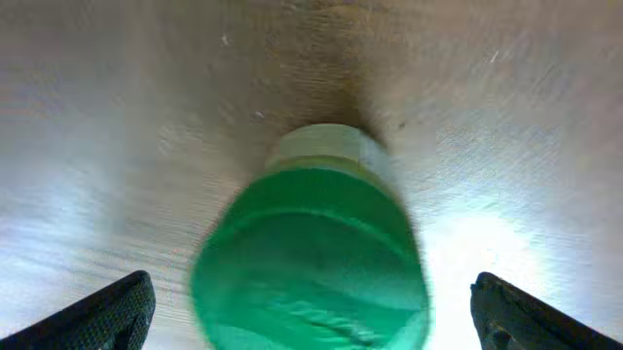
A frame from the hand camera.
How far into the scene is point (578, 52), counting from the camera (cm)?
12.4
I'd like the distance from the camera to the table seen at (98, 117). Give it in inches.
6.4
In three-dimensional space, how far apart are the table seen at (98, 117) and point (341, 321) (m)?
0.158
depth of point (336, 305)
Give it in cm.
8.1
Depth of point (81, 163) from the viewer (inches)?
6.9
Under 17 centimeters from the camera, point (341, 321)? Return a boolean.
True
